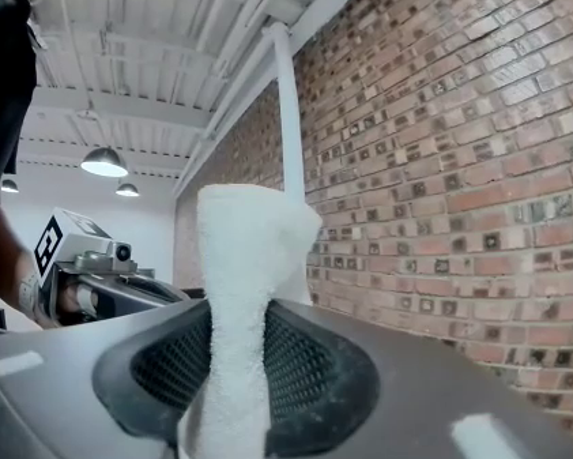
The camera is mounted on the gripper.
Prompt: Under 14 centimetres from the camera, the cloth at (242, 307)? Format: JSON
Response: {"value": true}

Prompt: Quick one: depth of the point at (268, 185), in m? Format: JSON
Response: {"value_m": 1.357}

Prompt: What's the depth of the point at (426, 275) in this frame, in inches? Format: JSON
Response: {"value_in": 24.3}

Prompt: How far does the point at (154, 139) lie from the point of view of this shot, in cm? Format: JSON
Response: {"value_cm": 258.5}

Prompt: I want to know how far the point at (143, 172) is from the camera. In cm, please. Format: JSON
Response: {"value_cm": 354.9}

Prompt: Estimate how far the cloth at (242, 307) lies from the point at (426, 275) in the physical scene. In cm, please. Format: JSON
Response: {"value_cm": 71.0}

